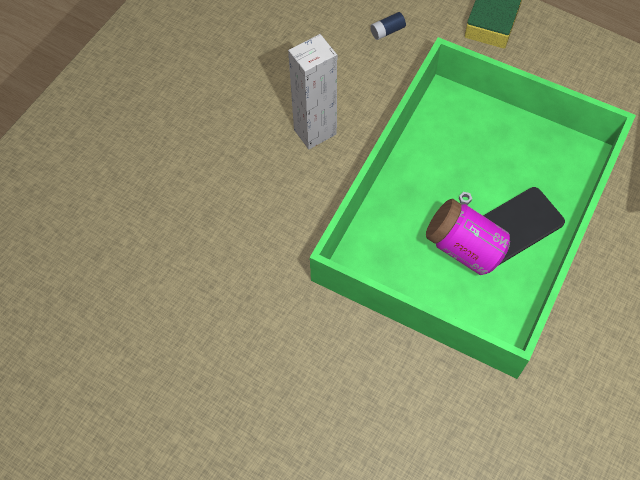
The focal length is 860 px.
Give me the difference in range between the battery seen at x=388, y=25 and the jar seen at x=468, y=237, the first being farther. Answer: The battery seen at x=388, y=25 is farther by 0.236 m.
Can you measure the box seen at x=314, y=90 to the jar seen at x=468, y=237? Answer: ~0.281 m
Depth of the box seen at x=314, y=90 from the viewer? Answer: 1.138 m.
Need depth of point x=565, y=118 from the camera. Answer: Looks like 1.251 m.
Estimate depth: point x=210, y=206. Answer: About 1.218 m.
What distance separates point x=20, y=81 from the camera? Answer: Depth: 2.441 m.
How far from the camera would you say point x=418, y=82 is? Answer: About 1.217 m from the camera.
